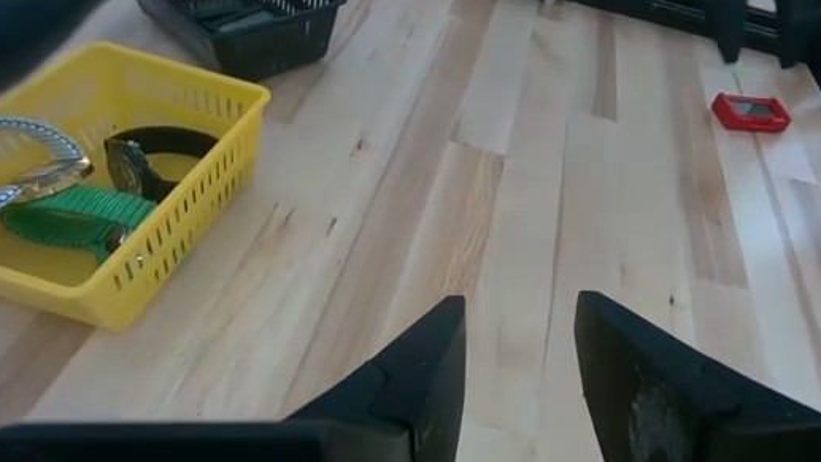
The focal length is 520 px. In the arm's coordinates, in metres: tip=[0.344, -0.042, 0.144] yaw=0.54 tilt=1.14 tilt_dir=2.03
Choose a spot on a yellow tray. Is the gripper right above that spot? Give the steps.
Yellow tray: pixel (115, 89)
Where the gripper would land: below the picture
Offset right in the picture ≈ -0.215 m
Offset up in the picture ≈ 0.208 m
Picture right, in the arm's axes = (cos(yaw), sin(yaw)) = (cos(0.54), sin(0.54)) = (0.858, 0.514)
Picture up, in the arm's axes = (-sin(yaw), cos(yaw)) = (-0.514, 0.858)
Move = offset right * picture right + offset up * picture up = -0.215 * (0.858, 0.514) + 0.208 * (-0.514, 0.858) = (-0.291, 0.068) m
Target = tip + move = (0.344, -0.042) + (-0.291, 0.068) = (0.053, 0.026) m
Distance to move = sqrt((-0.291)^2 + 0.068^2) = 0.299 m
Lined up (within 0.02 m)? 0.299 >= 0.02, so no
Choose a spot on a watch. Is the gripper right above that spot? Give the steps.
Watch: pixel (156, 142)
Where the gripper would land: below the picture
Offset right in the picture ≈ -0.190 m
Offset up in the picture ≈ 0.191 m
Picture right, in the arm's axes = (cos(yaw), sin(yaw)) = (cos(0.54), sin(0.54)) = (0.858, 0.514)
Picture up, in the arm's axes = (-sin(yaw), cos(yaw)) = (-0.514, 0.858)
Move = offset right * picture right + offset up * picture up = -0.190 * (0.858, 0.514) + 0.191 * (-0.514, 0.858) = (-0.261, 0.066) m
Target = tip + move = (0.344, -0.042) + (-0.261, 0.066) = (0.083, 0.024) m
Distance to move = sqrt((-0.261)^2 + 0.066^2) = 0.269 m
Lined up (within 0.02 m)? 0.269 >= 0.02, so no
